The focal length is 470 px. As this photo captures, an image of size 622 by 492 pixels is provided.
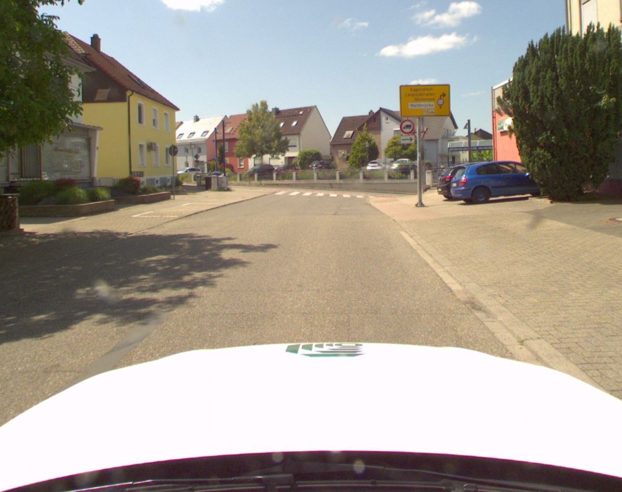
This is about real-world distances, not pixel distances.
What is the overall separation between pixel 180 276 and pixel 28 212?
508 inches

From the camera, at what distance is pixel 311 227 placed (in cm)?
1208

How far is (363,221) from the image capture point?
1342 centimetres

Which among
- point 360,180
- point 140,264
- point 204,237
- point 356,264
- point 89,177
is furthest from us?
point 360,180

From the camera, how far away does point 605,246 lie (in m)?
7.76

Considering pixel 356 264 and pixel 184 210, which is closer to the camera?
pixel 356 264

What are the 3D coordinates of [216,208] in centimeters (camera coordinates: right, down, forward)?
(-406, -163, 2055)

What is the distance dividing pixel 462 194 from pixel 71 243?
1217cm

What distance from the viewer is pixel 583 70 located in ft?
41.5

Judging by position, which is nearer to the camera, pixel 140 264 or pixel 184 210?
pixel 140 264

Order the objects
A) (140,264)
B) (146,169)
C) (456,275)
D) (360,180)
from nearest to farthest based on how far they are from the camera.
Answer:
(456,275)
(140,264)
(146,169)
(360,180)

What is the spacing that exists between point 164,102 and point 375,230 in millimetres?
34158

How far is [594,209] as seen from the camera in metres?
12.3

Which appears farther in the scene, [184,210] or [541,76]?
[184,210]

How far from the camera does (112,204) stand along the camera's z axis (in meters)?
19.3

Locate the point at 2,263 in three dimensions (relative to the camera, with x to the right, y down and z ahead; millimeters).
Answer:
(-5678, 275, 8964)

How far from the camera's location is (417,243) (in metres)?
9.36

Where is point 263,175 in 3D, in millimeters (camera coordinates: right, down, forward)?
(-5352, -7810, 52388)

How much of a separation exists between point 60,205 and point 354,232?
1144 centimetres

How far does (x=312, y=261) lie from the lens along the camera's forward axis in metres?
7.65

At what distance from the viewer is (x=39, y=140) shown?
11326 millimetres

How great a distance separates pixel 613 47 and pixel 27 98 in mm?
15473

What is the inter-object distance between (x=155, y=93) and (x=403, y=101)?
30.3 meters
